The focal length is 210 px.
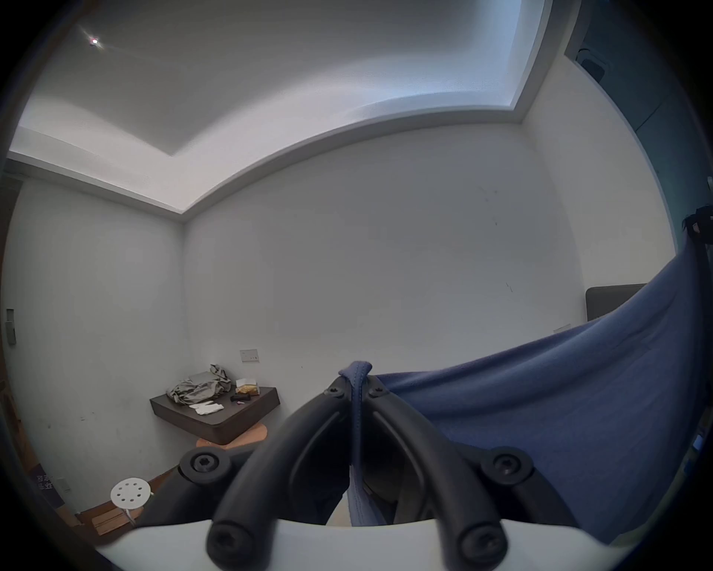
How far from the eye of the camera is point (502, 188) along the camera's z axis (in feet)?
3.489

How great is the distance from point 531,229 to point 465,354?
2.960ft

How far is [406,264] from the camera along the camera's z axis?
1.181 meters

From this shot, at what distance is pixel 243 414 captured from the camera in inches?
38.05

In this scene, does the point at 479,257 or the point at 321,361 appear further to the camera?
the point at 321,361

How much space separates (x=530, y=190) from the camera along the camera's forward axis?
101.4 cm

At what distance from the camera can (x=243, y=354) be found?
1.400 metres

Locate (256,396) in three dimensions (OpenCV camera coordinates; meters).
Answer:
(-0.661, 0.725, 1.170)

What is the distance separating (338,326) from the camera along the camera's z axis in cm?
125.1

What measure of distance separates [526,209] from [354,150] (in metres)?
1.237

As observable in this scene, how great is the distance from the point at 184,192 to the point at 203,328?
1.311 m

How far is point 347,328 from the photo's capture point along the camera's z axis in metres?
1.238

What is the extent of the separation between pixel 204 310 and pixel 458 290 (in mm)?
1942

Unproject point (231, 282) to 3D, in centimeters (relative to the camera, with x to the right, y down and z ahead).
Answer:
(-96.7, -3.1, 144.3)

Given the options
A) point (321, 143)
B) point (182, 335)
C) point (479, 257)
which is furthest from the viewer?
point (182, 335)

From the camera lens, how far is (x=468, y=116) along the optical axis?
103.9cm

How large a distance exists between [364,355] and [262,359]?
2.459ft

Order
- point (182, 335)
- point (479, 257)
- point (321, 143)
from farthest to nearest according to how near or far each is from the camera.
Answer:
point (182, 335) > point (321, 143) > point (479, 257)

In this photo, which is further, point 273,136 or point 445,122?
point 273,136

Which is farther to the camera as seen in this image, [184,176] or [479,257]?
[184,176]

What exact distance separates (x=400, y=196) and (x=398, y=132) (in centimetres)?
53.9

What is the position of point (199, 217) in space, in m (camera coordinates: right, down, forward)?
(-1.497, -0.653, 1.575)

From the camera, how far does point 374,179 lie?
1.244 meters
